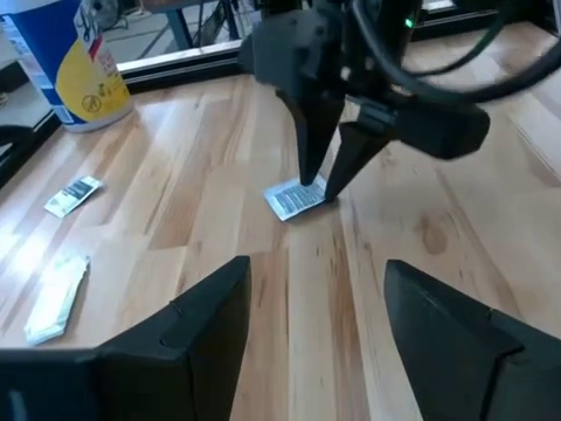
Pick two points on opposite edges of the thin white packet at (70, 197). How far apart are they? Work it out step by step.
Real size ≈ 5.6 cm
Edge pixels: (52, 212), (94, 178)
Apparent size = √((94 − 52)² + (212 − 178)²) = 54 px
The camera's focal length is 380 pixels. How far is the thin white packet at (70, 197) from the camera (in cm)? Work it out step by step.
Distance = focal length × real size / apparent size = 380 × 5.6 / 54 = 39.4 cm
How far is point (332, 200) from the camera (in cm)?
33.2
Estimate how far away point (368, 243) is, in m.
0.289
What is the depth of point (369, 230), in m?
0.298
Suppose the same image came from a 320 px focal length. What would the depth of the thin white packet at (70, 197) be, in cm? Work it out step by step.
Distance = focal length × real size / apparent size = 320 × 5.6 / 54 = 33.2 cm
